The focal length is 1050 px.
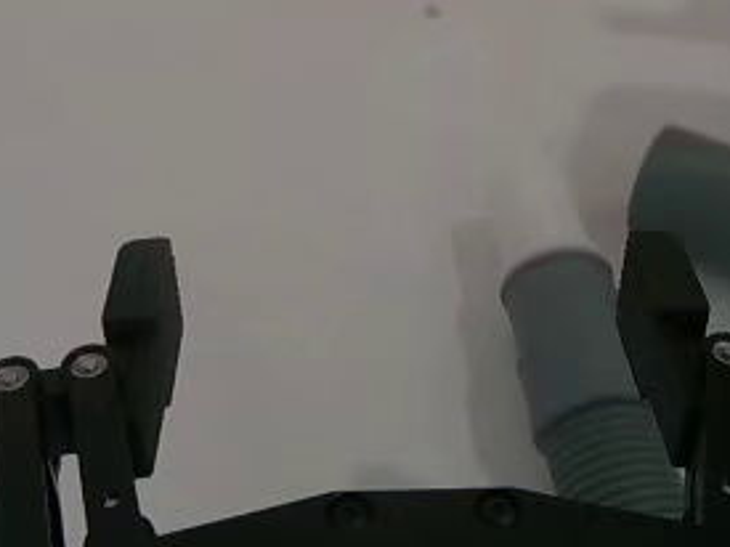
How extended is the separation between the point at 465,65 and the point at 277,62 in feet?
0.176

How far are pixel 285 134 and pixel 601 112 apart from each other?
0.281 ft

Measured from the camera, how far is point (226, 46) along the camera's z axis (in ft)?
0.984

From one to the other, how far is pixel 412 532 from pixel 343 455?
4.96 inches

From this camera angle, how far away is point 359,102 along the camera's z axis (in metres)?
0.284

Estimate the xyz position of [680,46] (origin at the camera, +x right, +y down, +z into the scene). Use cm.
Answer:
(9.0, -6.5, 29.4)

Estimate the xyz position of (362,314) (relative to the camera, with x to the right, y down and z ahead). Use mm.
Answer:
(-1, 9, 242)

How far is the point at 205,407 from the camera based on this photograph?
229 millimetres

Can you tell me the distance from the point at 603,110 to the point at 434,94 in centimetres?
4.6

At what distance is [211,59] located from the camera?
0.297 m

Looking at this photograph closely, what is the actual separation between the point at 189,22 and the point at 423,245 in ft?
0.359

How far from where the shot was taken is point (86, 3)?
31.8 cm

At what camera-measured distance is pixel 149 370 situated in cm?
13.5

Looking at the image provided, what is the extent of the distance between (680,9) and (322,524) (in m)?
0.249

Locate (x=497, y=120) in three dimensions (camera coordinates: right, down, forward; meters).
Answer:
(0.036, -0.041, 0.279)

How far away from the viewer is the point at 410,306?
0.244 meters

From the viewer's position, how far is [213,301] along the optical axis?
0.245m

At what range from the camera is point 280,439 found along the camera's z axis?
8.84 inches
